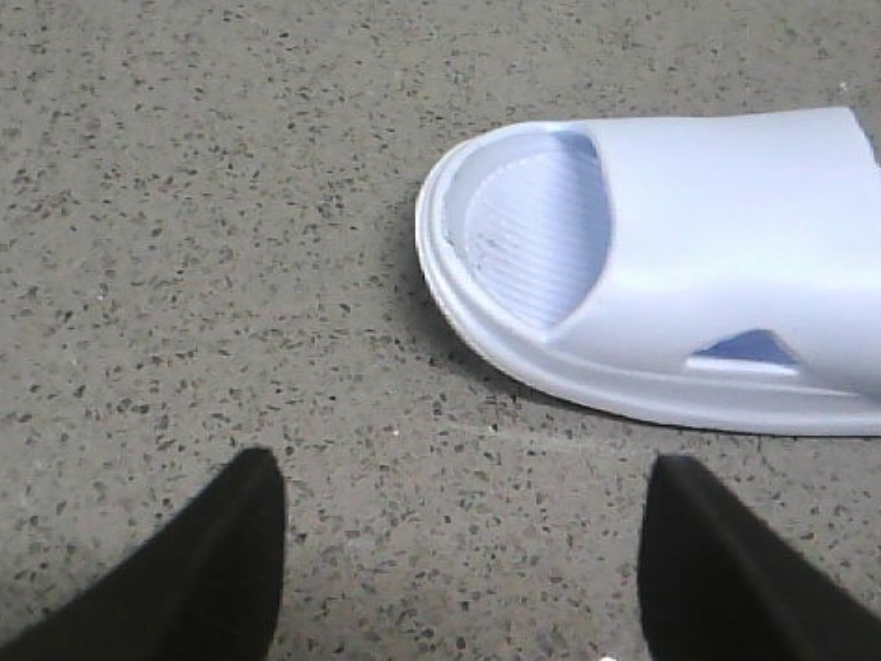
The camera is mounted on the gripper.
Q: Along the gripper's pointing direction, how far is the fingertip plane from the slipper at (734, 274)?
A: 4.6 in forward.
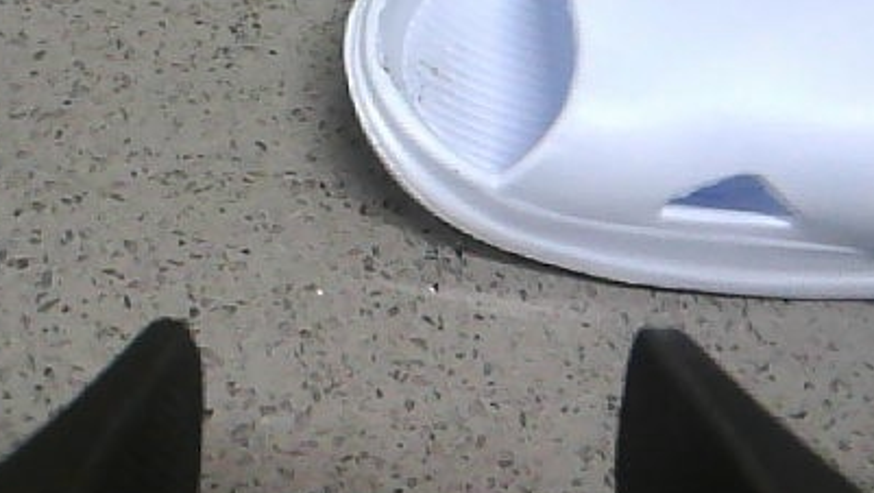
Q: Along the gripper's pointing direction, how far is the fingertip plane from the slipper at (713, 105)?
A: 4.6 in forward.
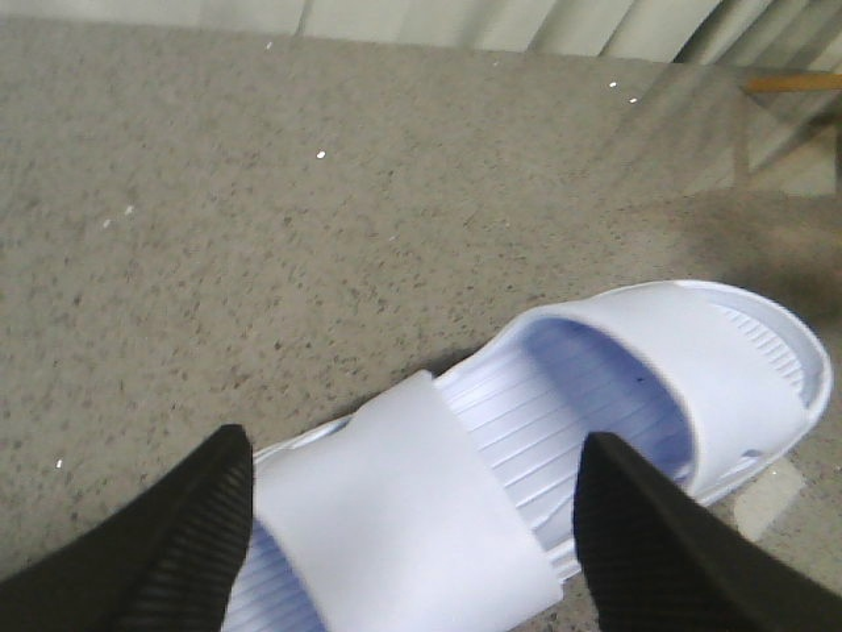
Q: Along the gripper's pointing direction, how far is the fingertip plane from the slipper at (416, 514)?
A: 2.9 in forward.
